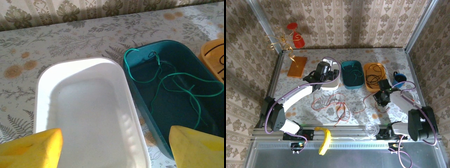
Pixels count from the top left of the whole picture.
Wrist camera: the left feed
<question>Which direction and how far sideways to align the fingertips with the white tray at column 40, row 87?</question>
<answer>5.2 inches to the left</answer>
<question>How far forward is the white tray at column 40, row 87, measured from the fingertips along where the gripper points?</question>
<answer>5.8 inches</answer>
